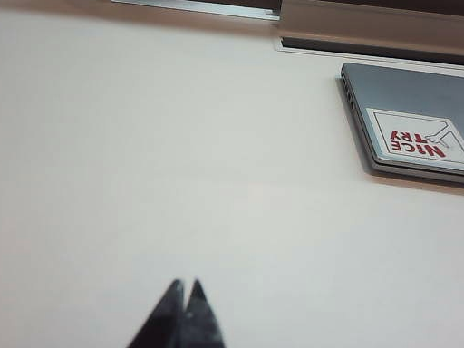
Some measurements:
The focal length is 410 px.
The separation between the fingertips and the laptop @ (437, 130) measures 40.7 cm.
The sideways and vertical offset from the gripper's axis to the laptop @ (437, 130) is 22.5 cm right and 12.9 cm down.
